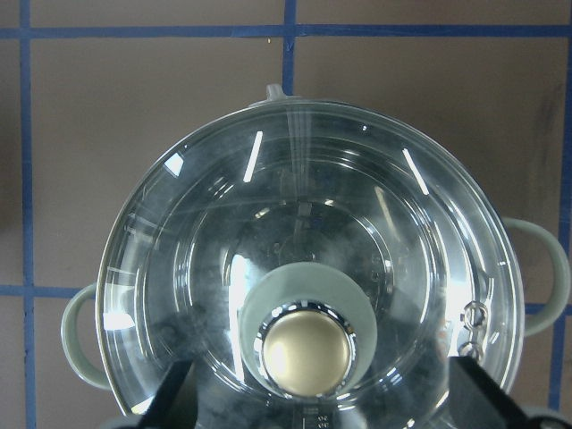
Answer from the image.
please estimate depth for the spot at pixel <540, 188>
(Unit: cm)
35.4 centimetres

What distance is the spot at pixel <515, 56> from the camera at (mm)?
349 millimetres

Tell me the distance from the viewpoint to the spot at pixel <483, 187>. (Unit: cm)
35.7 centimetres

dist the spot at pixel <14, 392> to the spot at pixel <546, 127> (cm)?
54.4 centimetres

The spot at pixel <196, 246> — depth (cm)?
25.5 centimetres

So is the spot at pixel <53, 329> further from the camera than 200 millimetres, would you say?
yes

